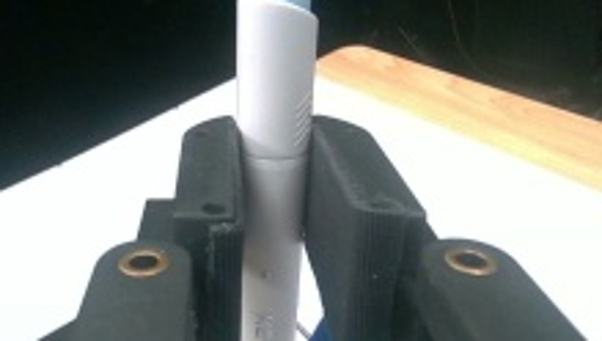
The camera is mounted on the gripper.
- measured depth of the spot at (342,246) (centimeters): 8
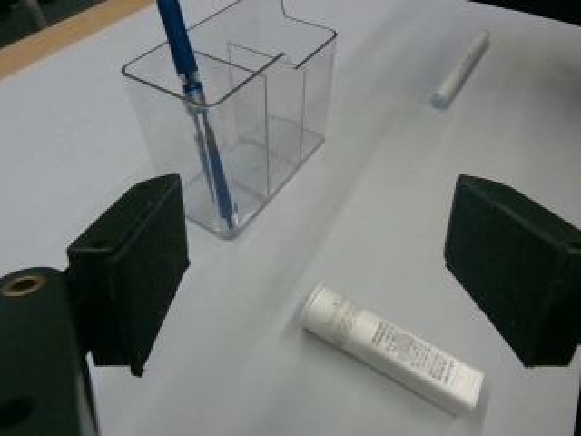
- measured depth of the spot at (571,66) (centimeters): 40
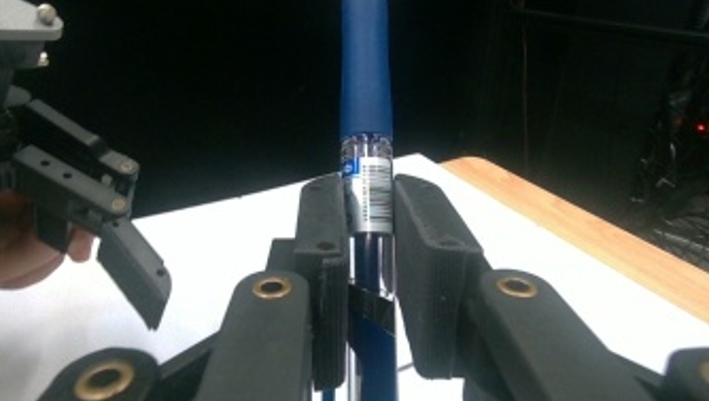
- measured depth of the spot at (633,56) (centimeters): 138
